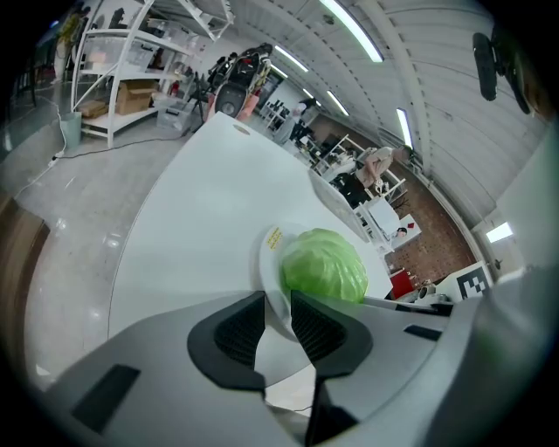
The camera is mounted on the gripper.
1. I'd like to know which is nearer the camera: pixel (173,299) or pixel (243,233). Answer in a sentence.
Pixel (173,299) is the nearer one.
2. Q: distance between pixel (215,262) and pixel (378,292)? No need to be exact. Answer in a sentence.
That's roughly 44 cm.
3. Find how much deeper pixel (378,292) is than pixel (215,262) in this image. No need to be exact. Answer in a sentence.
Pixel (378,292) sits 21 cm further back.
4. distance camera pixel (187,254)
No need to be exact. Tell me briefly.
Depth: 9 cm.
